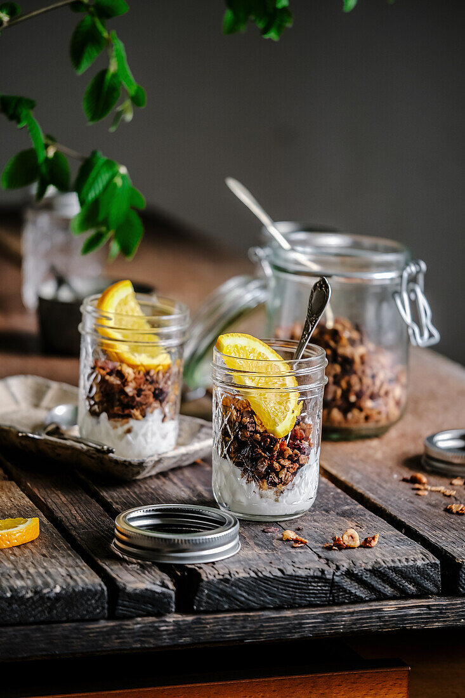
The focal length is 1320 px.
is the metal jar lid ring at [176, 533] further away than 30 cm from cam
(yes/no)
Yes

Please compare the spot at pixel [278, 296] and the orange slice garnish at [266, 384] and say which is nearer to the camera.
orange slice garnish at [266, 384]

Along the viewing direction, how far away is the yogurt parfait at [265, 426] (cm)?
79.0

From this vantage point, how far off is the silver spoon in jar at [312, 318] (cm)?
84.2

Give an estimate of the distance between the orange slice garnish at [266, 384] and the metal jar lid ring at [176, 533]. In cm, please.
10.5

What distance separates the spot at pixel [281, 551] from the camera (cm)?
77.1

